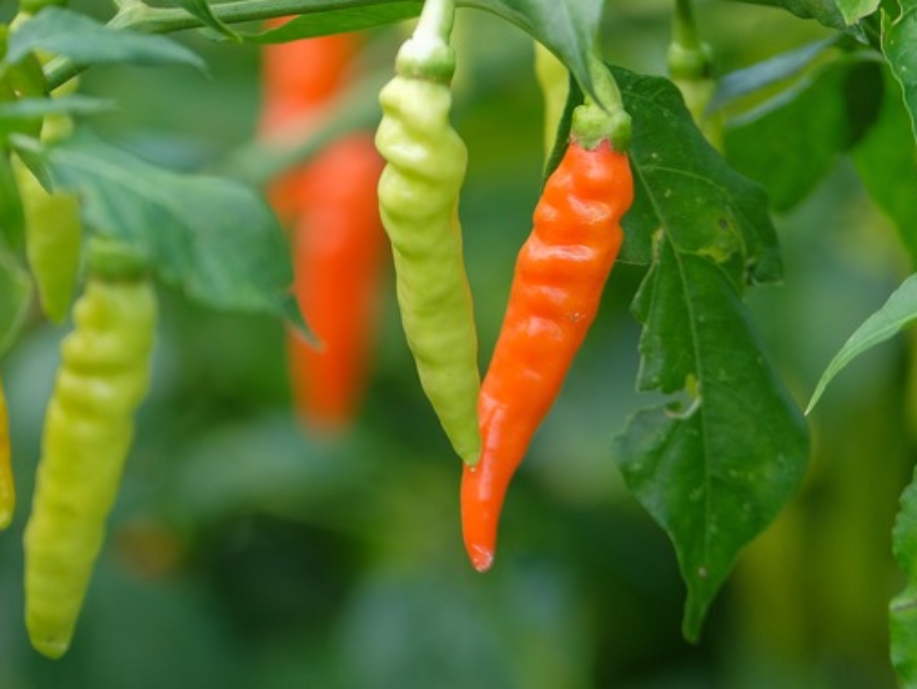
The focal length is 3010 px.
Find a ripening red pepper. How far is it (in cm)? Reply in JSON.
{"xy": [548, 312], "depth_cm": 41.0}
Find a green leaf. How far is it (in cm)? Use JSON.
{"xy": [702, 347], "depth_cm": 44.7}
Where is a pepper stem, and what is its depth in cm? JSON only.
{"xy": [602, 111], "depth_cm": 40.6}
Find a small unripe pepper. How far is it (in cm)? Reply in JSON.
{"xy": [432, 213], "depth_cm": 39.0}
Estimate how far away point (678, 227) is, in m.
0.445
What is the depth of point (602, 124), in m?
0.406
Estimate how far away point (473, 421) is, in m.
0.407
